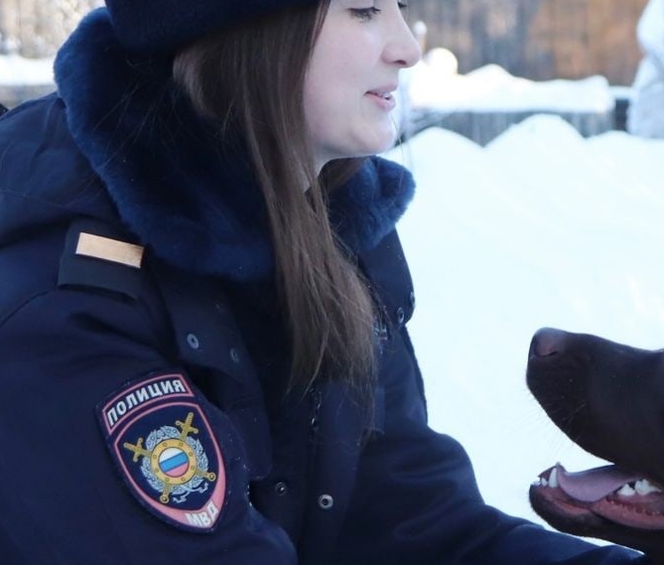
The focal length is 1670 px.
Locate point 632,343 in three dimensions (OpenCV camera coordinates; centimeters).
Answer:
(118, 24, 649)

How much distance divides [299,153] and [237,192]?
0.34 ft

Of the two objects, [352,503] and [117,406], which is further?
[352,503]

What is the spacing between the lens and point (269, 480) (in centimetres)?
202

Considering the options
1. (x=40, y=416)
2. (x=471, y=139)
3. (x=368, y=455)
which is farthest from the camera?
(x=471, y=139)

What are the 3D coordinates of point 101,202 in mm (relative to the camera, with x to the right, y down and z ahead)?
(-249, -87, 1843)

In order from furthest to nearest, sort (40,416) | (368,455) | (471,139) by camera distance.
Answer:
1. (471,139)
2. (368,455)
3. (40,416)

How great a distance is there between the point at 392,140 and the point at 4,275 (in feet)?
2.12

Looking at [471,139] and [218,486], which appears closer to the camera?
[218,486]

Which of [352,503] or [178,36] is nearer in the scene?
[178,36]

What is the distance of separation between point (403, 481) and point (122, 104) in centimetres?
70

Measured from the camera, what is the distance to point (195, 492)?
1.73 m

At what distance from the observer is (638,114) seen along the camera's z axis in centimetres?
1231

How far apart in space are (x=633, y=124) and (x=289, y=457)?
34.9ft

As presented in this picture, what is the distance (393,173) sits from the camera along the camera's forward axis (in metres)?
2.32

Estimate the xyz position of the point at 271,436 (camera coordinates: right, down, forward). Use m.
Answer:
(-0.07, 0.19, 2.02)

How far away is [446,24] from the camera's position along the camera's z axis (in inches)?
573

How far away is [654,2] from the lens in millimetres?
12453

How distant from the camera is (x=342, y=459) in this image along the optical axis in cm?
207

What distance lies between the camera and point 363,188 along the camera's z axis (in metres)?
2.25

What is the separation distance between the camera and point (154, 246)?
183 cm

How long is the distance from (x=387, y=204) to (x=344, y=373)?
1.04ft

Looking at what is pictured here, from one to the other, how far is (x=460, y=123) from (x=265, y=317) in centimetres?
1041
